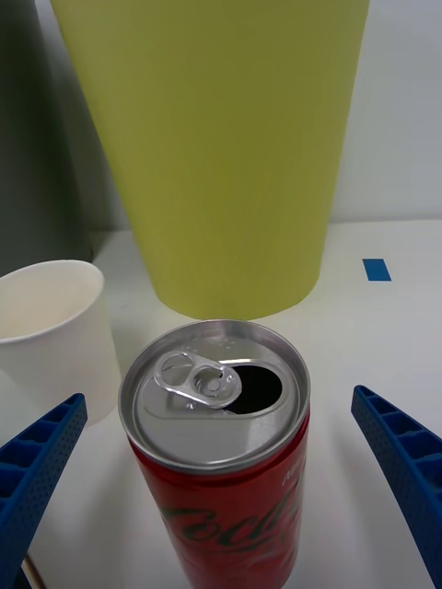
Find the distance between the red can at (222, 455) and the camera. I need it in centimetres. Maybe 8.2 cm.
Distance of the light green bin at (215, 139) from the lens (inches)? 7.8 in, roughly.
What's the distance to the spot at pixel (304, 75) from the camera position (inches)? The spot at pixel (304, 75) sits about 7.3 in away.
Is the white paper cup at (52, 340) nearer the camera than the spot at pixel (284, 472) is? No
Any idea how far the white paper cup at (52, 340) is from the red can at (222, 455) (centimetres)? Close to 11.6 cm.
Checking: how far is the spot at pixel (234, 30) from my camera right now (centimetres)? The depth is 16.4 cm.
